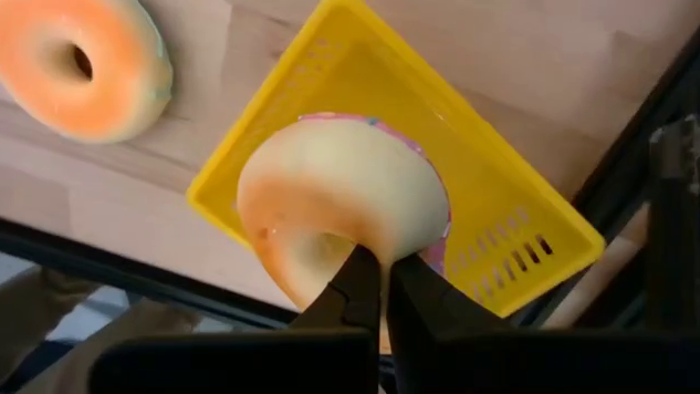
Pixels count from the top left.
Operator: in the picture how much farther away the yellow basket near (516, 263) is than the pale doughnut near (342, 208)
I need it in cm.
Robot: approx. 8.5 cm
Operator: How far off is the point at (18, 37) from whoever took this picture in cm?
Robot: approx. 16.4 cm
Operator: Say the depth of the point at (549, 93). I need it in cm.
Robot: approx. 18.3 cm
